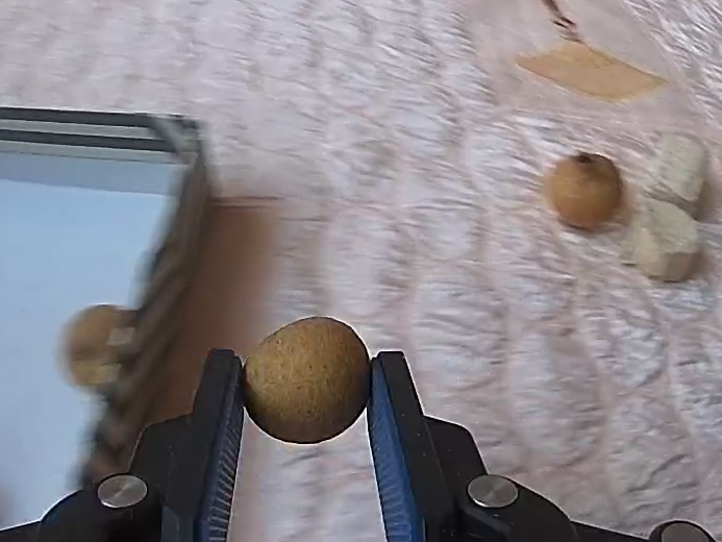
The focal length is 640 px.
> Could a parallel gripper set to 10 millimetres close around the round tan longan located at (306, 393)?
No.
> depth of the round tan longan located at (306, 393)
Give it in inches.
4.3 inches.
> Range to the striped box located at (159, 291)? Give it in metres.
0.172 metres.
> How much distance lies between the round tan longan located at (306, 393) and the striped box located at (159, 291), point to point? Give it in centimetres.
7.5 centimetres.
